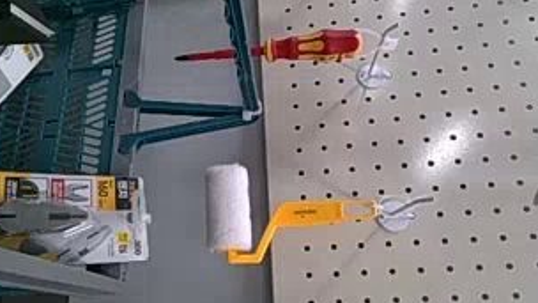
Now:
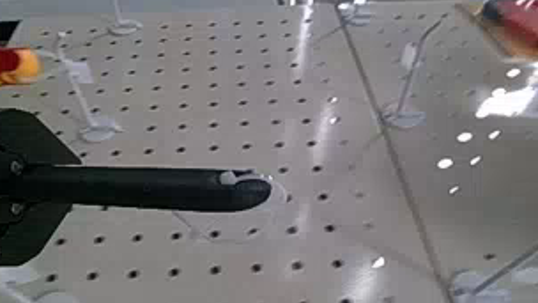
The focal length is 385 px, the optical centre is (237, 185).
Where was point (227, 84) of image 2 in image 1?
[467, 25]
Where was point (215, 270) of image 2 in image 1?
[491, 184]
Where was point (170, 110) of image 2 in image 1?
[425, 55]
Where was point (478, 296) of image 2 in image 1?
out of view
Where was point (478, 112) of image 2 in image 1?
out of view
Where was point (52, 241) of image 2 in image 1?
[372, 167]
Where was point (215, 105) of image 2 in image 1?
[460, 47]
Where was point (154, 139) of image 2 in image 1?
[420, 83]
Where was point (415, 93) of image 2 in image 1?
out of view
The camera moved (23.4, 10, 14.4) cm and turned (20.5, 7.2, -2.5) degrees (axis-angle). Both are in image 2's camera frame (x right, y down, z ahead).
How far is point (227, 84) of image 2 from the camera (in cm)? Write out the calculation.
In image 1: (467, 25)
Lens distortion: small
With the camera's turn undone = (467, 25) rotated by (-20.5, -7.2, 2.5) degrees = (395, 184)
Disparity in x = 395 − 227 = 168 px
Pixels from centre = 395 − 237 = 158 px
Depth = (focal length × move right − pixels from centre × move ahead) / disparity = (385 × 23.4 − 158 × 14.4) / 168 = (9009 − 2275.2) / 168 = 6733.8 / 168 = 40.1 cm
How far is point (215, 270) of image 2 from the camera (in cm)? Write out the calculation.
In image 1: (491, 184)
Lens distortion: small
With the camera's turn undone = (491, 184) rotated by (-20.5, -7.2, 2.5) degrees = (437, 333)
Disparity in x = 437 − 215 = 222 px
Pixels from centre = 437 − 237 = 200 px
Depth = (focal length × move right − pixels from centre × move ahead) / disparity = (385 × 23.4 − 200 × 14.4) / 222 = (9009 − 2880) / 222 = 6129 / 222 = 27.6 cm
